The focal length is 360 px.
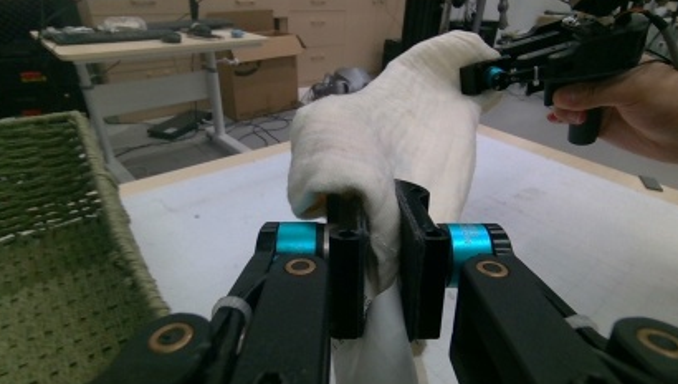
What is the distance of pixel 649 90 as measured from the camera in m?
0.273

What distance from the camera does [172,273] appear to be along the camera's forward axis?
33.1 cm

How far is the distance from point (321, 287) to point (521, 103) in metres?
3.625

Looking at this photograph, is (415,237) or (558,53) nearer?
(415,237)

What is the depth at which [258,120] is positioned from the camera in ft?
8.270

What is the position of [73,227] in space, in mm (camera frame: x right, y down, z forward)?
(-271, 36, 363)

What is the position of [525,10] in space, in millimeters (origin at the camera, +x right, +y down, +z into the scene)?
(1829, -1780, 3508)

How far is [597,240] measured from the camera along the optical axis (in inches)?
15.70

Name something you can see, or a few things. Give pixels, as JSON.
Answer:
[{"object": "cloth", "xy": [402, 120]}]

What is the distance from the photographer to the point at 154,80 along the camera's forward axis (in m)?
1.746

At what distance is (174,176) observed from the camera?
0.503 meters

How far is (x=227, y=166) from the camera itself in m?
0.536

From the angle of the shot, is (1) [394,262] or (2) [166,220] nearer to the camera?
(1) [394,262]

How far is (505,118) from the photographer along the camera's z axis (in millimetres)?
2816

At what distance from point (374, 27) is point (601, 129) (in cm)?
325.5

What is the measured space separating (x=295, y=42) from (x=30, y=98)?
5.515ft

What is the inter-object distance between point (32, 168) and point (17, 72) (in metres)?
2.488

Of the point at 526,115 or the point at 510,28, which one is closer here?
the point at 526,115
